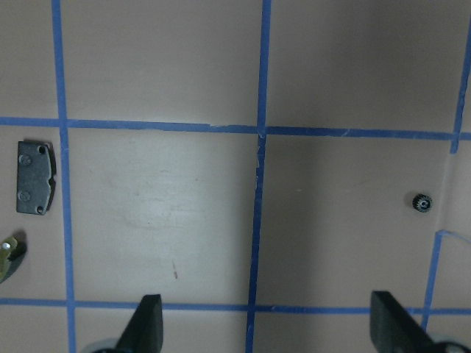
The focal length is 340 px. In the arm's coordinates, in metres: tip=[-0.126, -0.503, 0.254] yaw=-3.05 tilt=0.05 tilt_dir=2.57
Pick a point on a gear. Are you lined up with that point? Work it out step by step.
Gear: pixel (422, 201)
Spot straight below the gripper: (240, 192)
Gap right in the image ≈ 0.231 m
Gap up in the image ≈ -0.017 m
Image right, in the arm's axes = (cos(yaw), sin(yaw)) = (cos(-3.05), sin(-3.05)) = (-0.996, -0.091)
Image up, in the arm's axes = (-sin(yaw), cos(yaw)) = (0.091, -0.996)
Move = gap right × image right + gap up × image up = 0.231 × (-0.996, -0.091) + (-0.017) × (0.091, -0.996) = (-0.232, -0.004) m
Target = tip + move = (-0.126, -0.503) + (-0.232, -0.004) = (-0.358, -0.507) m
Length of the move = √((-0.232)² + (-0.004)²) = 0.232 m
Lined up (within 0.02 m)? 0.232 ≥ 0.02, so no
